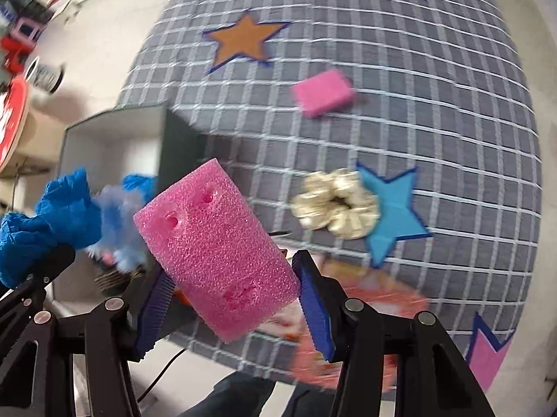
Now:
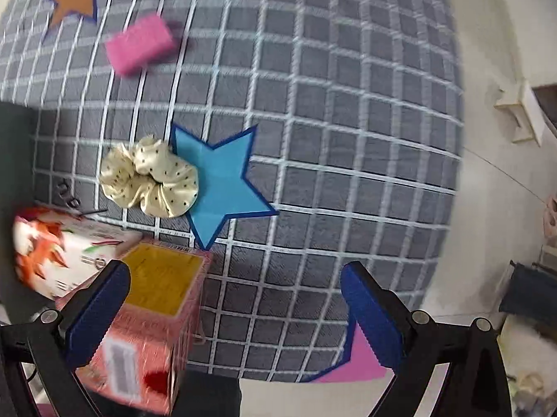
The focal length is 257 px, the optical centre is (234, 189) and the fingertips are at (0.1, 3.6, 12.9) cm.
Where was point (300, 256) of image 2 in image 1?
[445, 271]
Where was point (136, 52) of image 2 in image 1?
[323, 97]
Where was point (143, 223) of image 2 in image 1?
[325, 244]
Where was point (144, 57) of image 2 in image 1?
[331, 104]
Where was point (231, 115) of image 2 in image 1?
[398, 156]
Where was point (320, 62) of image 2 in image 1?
[451, 118]
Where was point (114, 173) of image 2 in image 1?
[319, 196]
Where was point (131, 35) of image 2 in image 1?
[314, 84]
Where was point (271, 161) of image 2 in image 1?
[427, 194]
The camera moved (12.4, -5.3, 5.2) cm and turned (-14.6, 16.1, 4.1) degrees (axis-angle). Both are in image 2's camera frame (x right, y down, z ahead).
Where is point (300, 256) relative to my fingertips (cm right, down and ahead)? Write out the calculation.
In image 1: (445, 271)
Lens distortion: too large to triangulate
Estimated depth ≈ 26.1 cm
Right of the camera ≈ 7.0 cm
Down from the camera ≈ 7.2 cm
From the fingertips = (right, down, depth) − fingertips = (7.0, 7.2, 26.1) − (0.1, 3.6, 12.9) = (6.9, 3.6, 13.2) cm
If I closed now, would that point be between the fingertips? no
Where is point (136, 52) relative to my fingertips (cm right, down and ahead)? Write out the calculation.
In image 1: (323, 97)
Lens distortion: too large to triangulate
Estimated depth ≈ 22.9 cm
Right of the camera ≈ -10.3 cm
Down from the camera ≈ -14.5 cm
From the fingertips = (right, down, depth) − fingertips = (-10.3, -14.5, 22.9) − (0.1, 3.6, 12.9) = (-10.4, -18.1, 10.0) cm
If I closed now, would that point be between the fingertips? no
